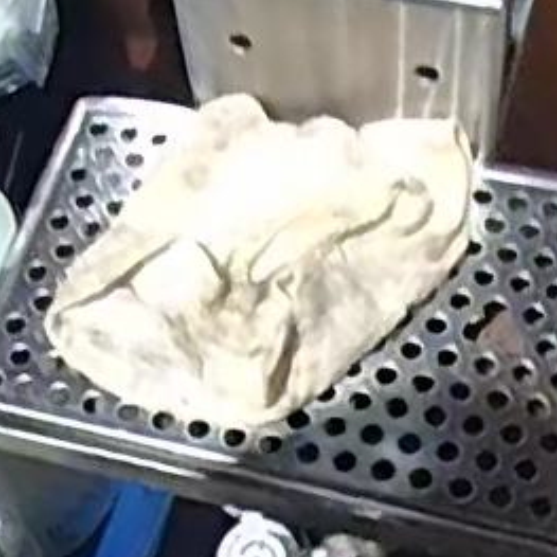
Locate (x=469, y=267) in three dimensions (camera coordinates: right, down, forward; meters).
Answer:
(0.073, -0.004, 0.457)

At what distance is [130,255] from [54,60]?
46.6 centimetres

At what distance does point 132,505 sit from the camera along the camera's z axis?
827 millimetres

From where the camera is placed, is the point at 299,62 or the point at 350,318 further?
the point at 299,62

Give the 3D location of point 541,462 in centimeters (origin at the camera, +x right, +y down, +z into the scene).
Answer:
(9.2, 6.5, 42.1)

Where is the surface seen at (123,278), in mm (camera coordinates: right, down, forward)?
(-57, 0, 442)

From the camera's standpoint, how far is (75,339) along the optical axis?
1.466 feet

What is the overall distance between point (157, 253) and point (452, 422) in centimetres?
12.3

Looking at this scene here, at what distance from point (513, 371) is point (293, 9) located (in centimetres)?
15.8

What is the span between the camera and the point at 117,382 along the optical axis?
0.44 meters

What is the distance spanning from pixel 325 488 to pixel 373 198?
0.11 meters

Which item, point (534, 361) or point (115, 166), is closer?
point (534, 361)

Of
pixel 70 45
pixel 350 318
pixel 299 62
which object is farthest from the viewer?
pixel 70 45

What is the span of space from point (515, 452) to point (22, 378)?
0.605 feet

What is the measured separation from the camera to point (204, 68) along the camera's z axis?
0.49 metres

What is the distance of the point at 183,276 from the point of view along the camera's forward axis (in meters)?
0.44

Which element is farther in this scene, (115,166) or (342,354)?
(115,166)

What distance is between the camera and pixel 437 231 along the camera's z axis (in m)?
0.46

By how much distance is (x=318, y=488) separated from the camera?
42.4 cm

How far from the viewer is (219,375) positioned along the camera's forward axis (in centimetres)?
43.3

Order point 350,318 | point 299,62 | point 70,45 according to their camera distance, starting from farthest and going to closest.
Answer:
1. point 70,45
2. point 299,62
3. point 350,318

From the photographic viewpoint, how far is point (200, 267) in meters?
0.44
